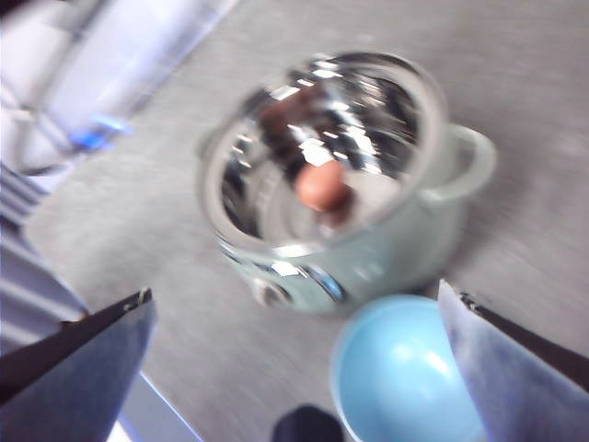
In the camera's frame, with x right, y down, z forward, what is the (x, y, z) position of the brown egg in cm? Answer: (2.1, -3.0, 41.1)
